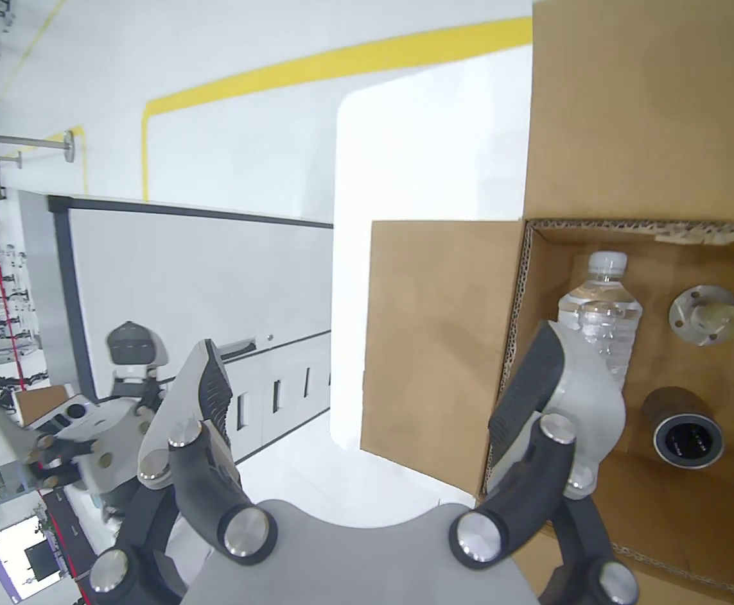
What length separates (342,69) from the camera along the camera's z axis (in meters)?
1.150

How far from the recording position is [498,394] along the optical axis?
24.4 cm

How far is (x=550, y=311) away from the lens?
34.7 cm

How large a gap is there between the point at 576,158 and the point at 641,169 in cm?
3.4

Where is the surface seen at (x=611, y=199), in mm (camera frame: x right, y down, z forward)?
(146, -60, 182)

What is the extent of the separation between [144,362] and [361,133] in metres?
0.409

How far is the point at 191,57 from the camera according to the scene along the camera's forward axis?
165.3 cm

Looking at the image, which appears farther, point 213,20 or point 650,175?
point 213,20

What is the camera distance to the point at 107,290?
51.7 centimetres

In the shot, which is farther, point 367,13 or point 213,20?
point 213,20

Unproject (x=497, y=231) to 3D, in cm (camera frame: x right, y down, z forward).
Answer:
(9.2, -4.8, 22.2)

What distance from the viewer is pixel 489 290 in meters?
0.233

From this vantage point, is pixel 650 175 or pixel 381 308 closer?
pixel 650 175

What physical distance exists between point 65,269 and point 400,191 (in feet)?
1.733

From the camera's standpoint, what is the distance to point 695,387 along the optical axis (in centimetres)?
28.9

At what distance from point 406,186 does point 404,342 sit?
0.254 metres

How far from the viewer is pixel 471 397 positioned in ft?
0.829
